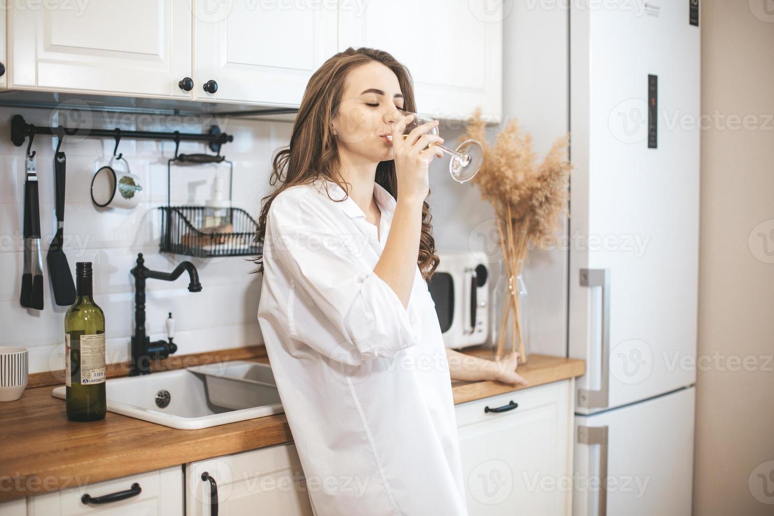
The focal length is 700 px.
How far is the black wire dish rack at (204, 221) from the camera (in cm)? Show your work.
Opposite edges: (160, 223), (256, 231)
True size ≈ 25.2 cm
Size in pixels = sqrt((256 - 160)^2 + (231 - 223)^2) = 96 px
Depth = focal length * true size / size in pixels = 700 * 25.2 / 96 = 183.8 cm
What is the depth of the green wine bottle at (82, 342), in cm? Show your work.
Opposite edges: (83, 262), (87, 421)
True size ≈ 31.3 cm
Size in pixels = sqrt((87 - 83)^2 + (421 - 262)^2) = 159 px
Depth = focal length * true size / size in pixels = 700 * 31.3 / 159 = 137.8 cm
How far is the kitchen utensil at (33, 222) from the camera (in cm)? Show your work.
Opposite edges: (32, 151), (31, 309)
True size ≈ 37.4 cm
Size in pixels = sqrt((32 - 31)^2 + (309 - 151)^2) = 158 px
Depth = focal length * true size / size in pixels = 700 * 37.4 / 158 = 165.7 cm
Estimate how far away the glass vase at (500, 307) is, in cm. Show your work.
Opposite edges: (501, 258), (499, 356)
True size ≈ 29.3 cm
Size in pixels = sqrt((501 - 499)^2 + (356 - 258)^2) = 98 px
Depth = focal length * true size / size in pixels = 700 * 29.3 / 98 = 209.3 cm
